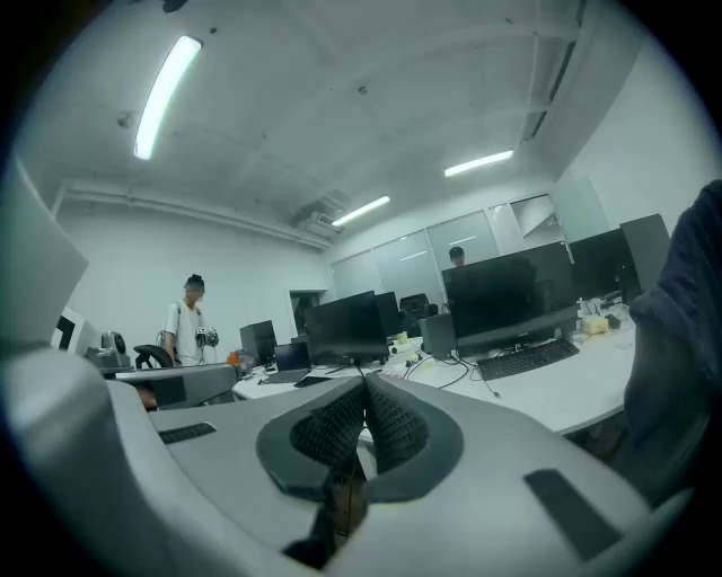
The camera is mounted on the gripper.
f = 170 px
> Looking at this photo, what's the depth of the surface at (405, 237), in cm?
371.1 cm.
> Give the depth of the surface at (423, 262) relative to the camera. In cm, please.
352.7 cm.
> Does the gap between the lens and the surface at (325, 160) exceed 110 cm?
Yes.
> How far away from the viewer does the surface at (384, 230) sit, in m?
3.932 m.
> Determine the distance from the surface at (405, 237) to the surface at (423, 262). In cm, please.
70.9 cm.
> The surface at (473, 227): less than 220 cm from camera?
No.
